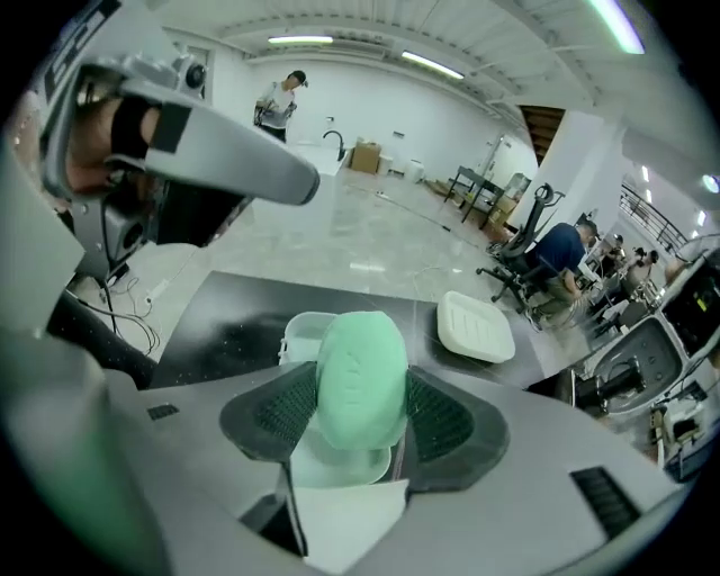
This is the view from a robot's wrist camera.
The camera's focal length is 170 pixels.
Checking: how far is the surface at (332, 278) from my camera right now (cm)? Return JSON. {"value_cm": 122.6}
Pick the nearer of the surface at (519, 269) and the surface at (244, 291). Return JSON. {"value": "surface at (244, 291)"}
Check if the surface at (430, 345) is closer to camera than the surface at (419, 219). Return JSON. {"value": true}
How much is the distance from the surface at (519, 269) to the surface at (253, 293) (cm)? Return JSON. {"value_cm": 194.5}
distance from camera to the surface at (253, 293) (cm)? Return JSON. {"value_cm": 17.3}
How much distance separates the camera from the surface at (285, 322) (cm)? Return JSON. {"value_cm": 16.0}
